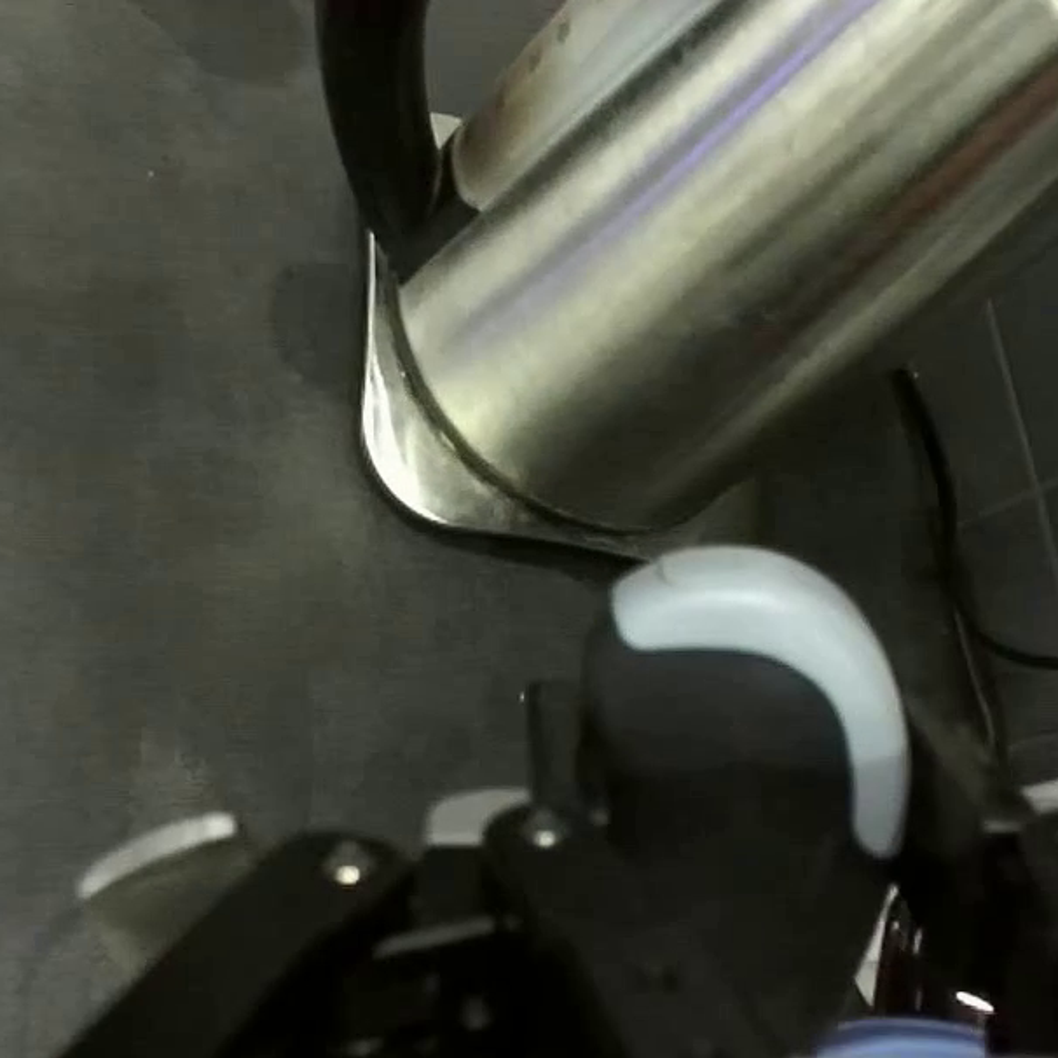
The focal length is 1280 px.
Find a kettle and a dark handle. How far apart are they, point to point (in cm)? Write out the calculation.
Kettle: at (739, 168), depth ≈ 31.4 cm
Dark handle: at (365, 119), depth ≈ 35.1 cm
Offset across the image ≈ 9.9 cm
Depth offset = 35.1 − 31.4 = 3.7 cm
Distance = √(offset across the image² + depth offset²) = √(9.9² + 3.7²) = 10.6 cm
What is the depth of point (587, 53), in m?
0.328
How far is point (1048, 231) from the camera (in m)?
0.312
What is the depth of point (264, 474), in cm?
40.8
